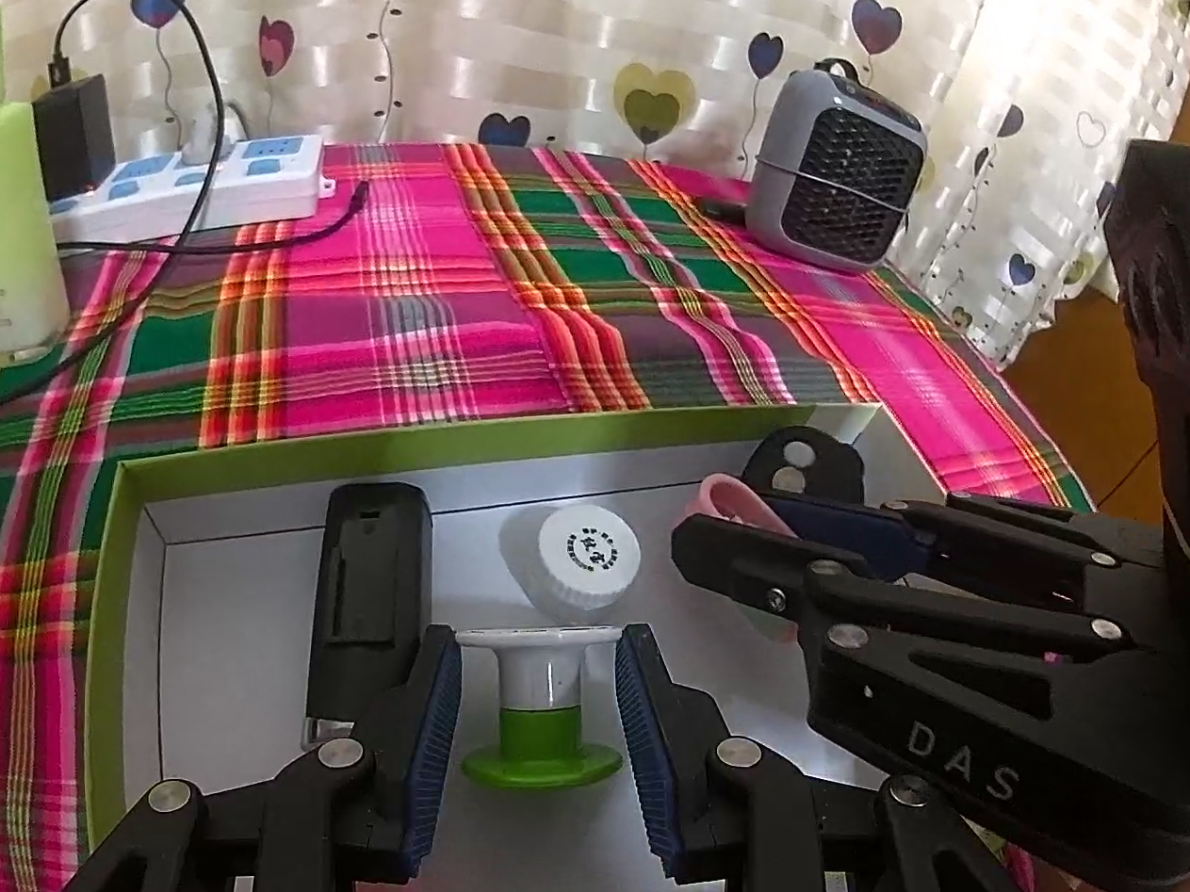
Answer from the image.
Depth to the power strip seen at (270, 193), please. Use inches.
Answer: 9.5in
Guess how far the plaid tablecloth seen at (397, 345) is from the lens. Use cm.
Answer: 20.5cm
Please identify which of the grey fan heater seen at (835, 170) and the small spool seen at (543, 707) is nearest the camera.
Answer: the small spool
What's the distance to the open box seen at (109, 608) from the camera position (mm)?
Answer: 97mm
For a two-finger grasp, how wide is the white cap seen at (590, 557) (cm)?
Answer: 2.6cm
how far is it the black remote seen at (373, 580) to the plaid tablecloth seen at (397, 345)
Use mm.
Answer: 111mm
